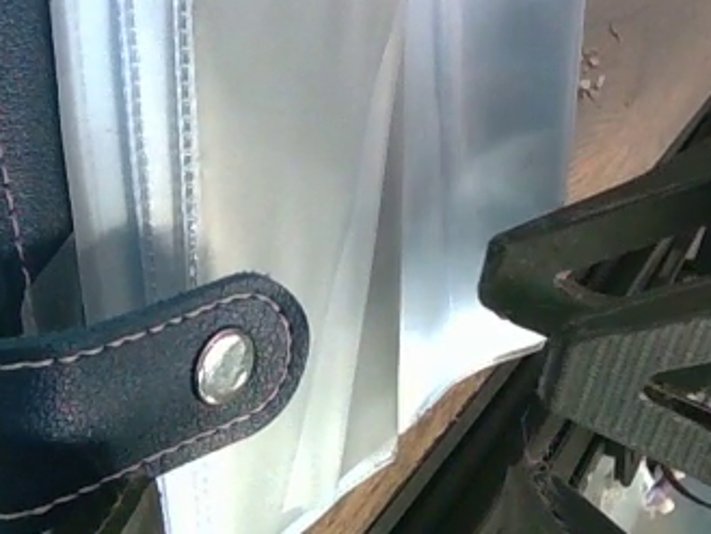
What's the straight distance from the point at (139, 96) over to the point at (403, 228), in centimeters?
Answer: 7.3 cm.
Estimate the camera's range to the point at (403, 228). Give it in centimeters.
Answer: 16.2 cm.
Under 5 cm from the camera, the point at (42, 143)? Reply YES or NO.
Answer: NO.
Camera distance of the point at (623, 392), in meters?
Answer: 0.136 m.
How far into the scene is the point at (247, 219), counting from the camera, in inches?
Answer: 4.6 in.
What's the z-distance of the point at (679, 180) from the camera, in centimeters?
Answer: 16.3 cm.
